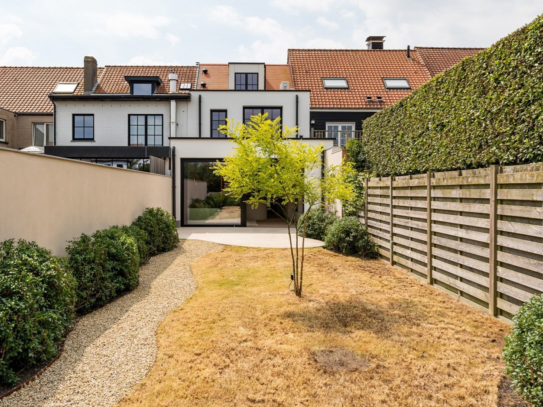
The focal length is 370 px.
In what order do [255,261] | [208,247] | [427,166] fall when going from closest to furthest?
[427,166]
[255,261]
[208,247]

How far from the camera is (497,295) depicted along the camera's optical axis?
16.9 feet

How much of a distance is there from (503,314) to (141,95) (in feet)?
62.1

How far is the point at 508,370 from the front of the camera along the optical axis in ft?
9.62

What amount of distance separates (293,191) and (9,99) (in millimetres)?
23555

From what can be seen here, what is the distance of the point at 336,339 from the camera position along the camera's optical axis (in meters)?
4.43

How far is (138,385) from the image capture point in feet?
10.9

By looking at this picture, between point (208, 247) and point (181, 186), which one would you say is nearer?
point (208, 247)

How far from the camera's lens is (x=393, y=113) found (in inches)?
340

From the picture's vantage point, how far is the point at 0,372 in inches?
120

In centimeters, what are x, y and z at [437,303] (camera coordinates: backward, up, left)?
(-588, -155, -256)

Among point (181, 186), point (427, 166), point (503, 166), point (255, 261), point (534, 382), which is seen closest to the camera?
point (534, 382)

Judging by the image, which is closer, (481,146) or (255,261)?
(481,146)

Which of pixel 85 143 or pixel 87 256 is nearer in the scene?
pixel 87 256

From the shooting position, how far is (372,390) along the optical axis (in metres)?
3.30

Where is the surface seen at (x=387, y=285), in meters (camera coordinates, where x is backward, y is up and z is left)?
(-6.96, -1.50, -2.13)

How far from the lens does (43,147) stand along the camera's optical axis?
18.6 m

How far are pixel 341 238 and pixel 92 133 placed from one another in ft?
51.0

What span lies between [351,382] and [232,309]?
2366 millimetres

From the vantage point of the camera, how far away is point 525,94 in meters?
4.54

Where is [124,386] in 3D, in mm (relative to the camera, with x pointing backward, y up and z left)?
(-3290, -1617, 1313)

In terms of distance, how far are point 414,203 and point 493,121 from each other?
8.36 feet

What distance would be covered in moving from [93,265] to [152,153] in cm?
1194
